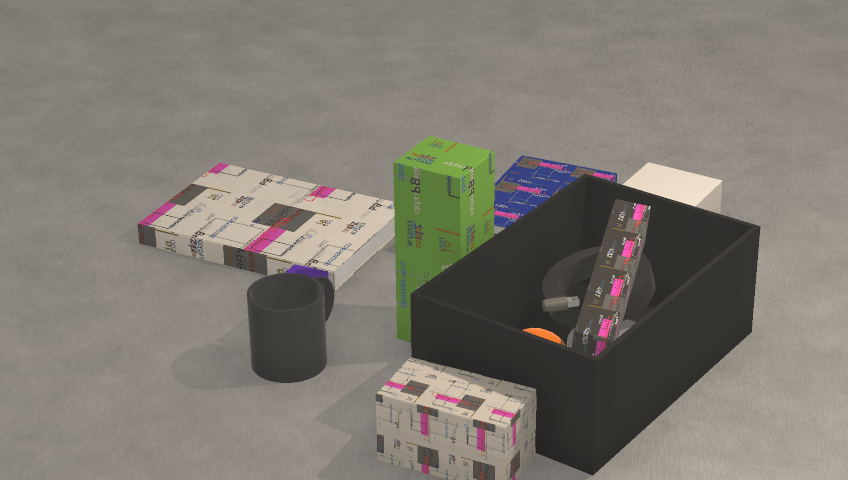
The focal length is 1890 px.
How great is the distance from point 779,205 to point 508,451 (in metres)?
0.630

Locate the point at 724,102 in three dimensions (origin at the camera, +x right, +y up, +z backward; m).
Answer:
(0.378, 0.173, -2.374)

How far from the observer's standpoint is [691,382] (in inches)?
70.82

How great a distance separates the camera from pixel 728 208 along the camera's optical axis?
6.962 feet

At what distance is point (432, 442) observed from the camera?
1.661 m

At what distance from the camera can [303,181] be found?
7.020 ft

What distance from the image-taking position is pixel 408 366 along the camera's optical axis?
67.10 inches

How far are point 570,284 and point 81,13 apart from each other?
1068 mm

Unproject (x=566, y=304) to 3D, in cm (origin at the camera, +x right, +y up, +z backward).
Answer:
(13.6, -6.2, -180.5)

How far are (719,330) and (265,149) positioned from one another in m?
0.684

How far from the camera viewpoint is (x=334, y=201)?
2095mm

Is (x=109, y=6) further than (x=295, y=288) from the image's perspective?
Yes

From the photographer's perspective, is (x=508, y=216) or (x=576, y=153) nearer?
(x=508, y=216)

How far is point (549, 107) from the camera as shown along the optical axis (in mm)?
2367

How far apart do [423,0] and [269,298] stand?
0.950m

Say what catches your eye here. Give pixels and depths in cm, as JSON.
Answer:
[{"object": "plug", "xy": [560, 303], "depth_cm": 180.4}, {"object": "box", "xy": [455, 423], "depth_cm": 163.9}]

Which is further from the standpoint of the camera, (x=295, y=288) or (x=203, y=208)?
(x=203, y=208)

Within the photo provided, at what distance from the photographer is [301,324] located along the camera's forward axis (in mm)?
1789
